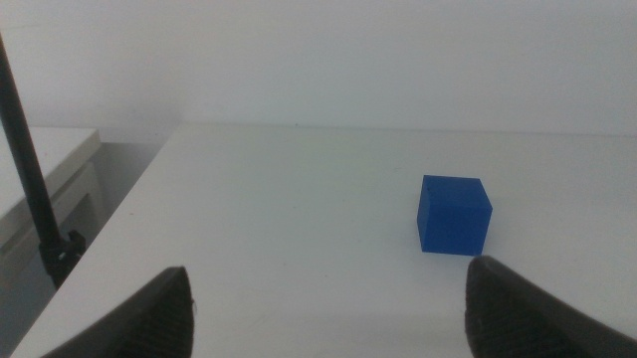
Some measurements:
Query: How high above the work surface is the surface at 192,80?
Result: about 0.064 m
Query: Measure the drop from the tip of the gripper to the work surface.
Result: about 0.165 m
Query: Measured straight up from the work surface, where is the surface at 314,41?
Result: about 0.120 m
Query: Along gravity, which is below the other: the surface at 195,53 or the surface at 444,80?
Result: the surface at 444,80
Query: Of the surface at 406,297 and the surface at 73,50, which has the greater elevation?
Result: the surface at 73,50
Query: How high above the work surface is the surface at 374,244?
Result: about 0.000 m
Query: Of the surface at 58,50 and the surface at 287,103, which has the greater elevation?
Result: the surface at 58,50
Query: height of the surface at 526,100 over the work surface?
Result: about 0.047 m
